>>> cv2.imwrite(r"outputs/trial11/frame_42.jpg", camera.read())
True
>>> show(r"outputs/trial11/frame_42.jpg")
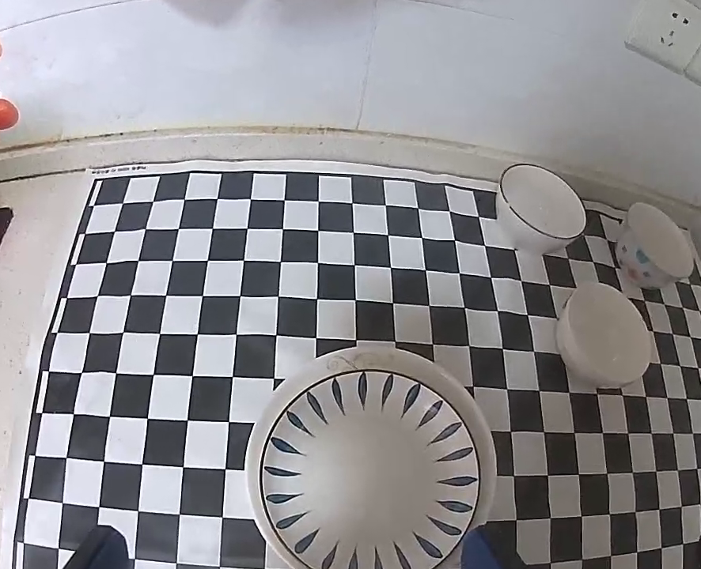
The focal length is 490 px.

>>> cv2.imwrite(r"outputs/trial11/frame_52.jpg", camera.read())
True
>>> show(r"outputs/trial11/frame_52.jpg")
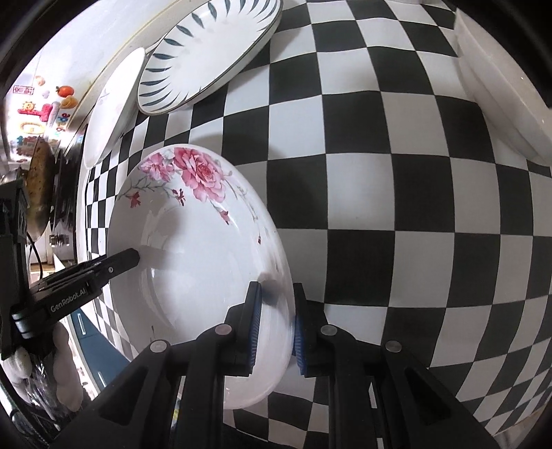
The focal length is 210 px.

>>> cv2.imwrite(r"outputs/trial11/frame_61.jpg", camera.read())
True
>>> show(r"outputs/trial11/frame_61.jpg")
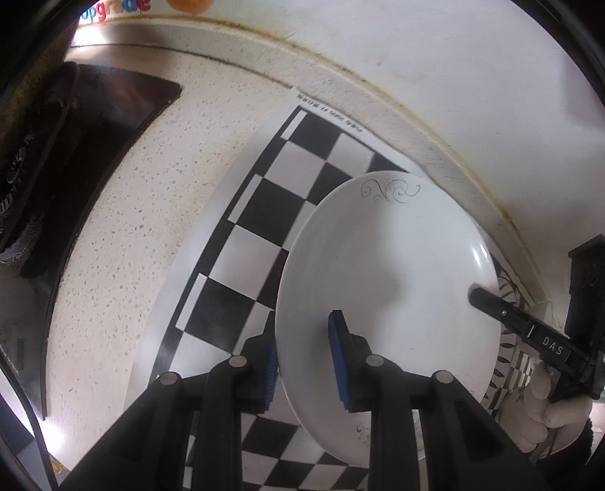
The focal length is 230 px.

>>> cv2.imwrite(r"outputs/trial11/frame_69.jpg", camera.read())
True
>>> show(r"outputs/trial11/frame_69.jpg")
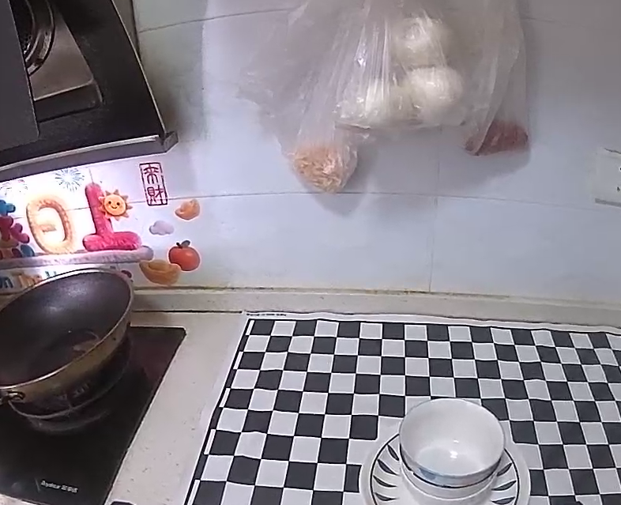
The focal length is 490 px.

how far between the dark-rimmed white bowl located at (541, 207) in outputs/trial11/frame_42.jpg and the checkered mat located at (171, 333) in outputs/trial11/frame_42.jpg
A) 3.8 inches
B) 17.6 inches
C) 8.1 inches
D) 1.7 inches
B)
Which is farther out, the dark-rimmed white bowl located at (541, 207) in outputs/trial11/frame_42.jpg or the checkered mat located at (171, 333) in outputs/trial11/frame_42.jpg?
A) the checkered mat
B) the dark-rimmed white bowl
B)
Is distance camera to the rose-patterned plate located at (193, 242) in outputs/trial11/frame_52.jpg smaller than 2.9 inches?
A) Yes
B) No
B)
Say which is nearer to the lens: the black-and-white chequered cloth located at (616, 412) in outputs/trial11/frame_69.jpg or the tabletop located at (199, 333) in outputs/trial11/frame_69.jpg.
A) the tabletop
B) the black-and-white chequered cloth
B)
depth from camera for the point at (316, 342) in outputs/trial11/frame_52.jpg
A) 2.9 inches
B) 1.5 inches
A)
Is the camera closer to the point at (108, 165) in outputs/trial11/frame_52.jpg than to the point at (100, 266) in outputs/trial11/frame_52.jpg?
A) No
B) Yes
A)
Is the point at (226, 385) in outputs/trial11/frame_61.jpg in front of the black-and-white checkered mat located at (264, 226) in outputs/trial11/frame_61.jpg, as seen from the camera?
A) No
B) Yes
B)
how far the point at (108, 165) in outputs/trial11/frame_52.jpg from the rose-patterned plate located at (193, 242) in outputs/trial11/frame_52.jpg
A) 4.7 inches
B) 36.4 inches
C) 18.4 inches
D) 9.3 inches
D)
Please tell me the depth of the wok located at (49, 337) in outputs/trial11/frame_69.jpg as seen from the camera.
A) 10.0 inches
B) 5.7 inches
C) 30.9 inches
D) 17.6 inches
C)
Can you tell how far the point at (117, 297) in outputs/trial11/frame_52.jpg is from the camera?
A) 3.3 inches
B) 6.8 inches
B)
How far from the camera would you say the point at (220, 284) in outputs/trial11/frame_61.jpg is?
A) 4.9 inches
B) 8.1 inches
B)
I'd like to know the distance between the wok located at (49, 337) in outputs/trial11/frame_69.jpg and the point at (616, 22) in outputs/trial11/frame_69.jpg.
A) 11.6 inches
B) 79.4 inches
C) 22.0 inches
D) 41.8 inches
D)
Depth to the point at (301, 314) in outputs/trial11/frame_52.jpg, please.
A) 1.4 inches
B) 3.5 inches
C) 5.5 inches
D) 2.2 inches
B)
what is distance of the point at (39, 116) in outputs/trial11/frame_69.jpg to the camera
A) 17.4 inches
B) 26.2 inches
B)
